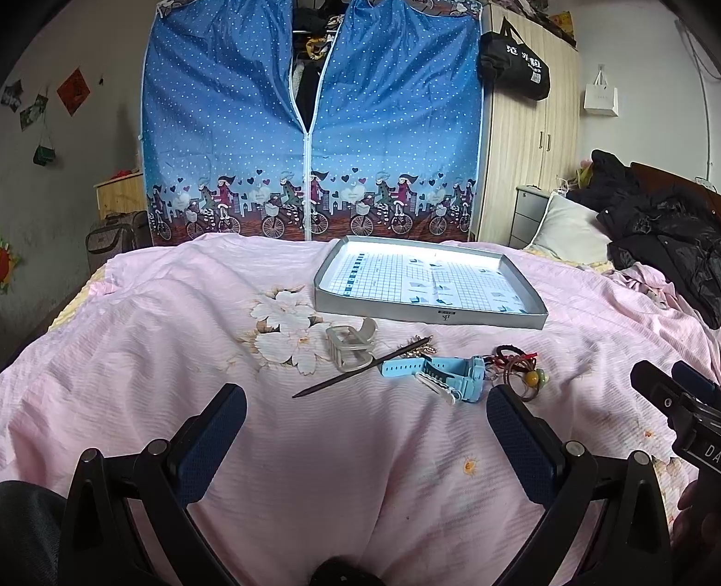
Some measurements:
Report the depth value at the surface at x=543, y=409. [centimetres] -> 23.1
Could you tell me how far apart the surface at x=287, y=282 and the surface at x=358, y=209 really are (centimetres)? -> 75.2
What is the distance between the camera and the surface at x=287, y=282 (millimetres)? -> 454
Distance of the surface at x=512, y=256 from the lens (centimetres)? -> 60.9
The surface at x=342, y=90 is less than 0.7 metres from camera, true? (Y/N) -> N
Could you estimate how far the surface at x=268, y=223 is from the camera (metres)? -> 1.103
